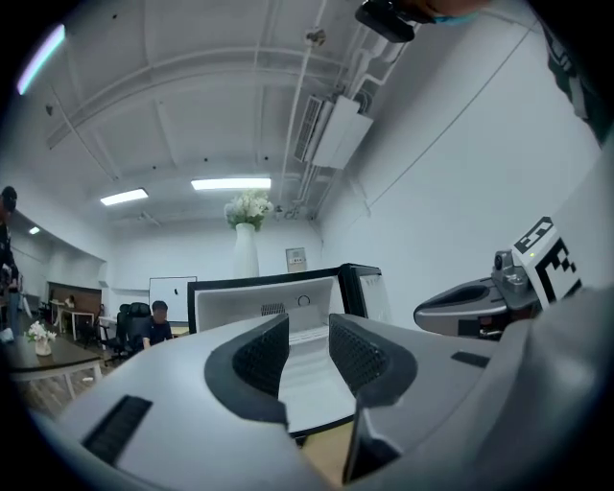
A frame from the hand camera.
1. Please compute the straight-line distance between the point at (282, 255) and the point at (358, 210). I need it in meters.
1.95 meters.
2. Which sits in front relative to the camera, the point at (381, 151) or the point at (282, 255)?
The point at (381, 151).
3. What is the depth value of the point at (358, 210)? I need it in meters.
2.23 meters.
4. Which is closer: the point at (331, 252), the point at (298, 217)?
The point at (331, 252).
